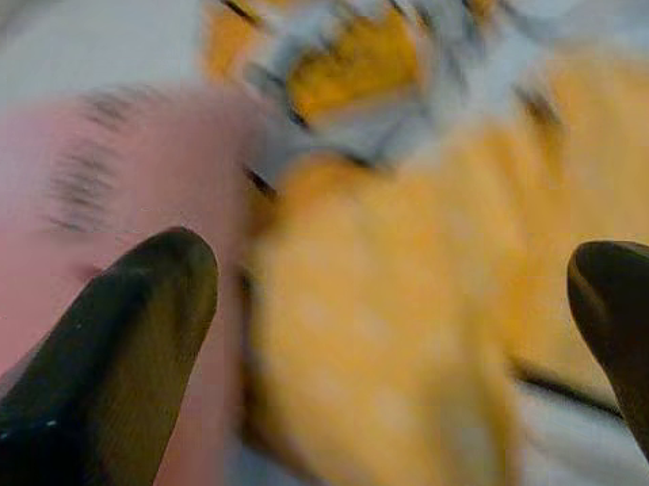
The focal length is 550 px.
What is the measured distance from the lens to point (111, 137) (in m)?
0.25

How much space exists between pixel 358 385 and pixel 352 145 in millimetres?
157

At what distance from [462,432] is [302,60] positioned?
11.63 inches

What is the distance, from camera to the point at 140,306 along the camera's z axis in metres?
0.07

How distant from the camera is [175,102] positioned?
283mm

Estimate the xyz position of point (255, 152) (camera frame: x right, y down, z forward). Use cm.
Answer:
(-4.1, -5.4, 32.9)

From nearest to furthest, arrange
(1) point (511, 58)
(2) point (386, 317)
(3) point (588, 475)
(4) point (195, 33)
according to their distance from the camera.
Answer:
(3) point (588, 475)
(2) point (386, 317)
(1) point (511, 58)
(4) point (195, 33)

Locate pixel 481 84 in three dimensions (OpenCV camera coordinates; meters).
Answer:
(0.087, -0.087, 0.296)

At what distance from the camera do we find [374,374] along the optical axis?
0.19 meters

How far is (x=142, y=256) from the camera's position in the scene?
0.288ft

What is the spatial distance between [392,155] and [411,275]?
105mm

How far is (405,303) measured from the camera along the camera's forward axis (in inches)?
7.78

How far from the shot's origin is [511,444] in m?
0.15

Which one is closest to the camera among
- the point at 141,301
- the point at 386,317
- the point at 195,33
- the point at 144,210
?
the point at 141,301

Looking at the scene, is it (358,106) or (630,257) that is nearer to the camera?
(630,257)

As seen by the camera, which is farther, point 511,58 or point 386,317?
point 511,58

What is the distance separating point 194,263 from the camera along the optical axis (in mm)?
97

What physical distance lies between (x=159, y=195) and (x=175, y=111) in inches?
2.20

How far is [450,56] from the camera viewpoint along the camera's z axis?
1.058 ft

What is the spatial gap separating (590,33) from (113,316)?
29.6cm

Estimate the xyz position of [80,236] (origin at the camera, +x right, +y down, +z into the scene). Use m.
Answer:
(-0.097, -0.003, 0.225)

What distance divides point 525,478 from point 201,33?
500 millimetres

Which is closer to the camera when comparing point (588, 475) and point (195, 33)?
point (588, 475)
